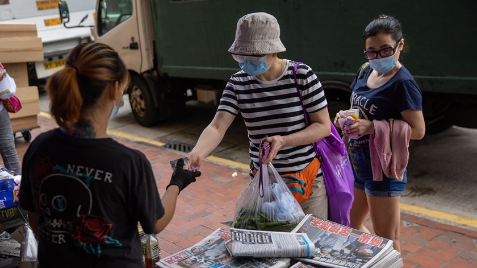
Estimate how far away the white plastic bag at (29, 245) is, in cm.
257.2
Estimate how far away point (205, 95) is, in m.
7.777
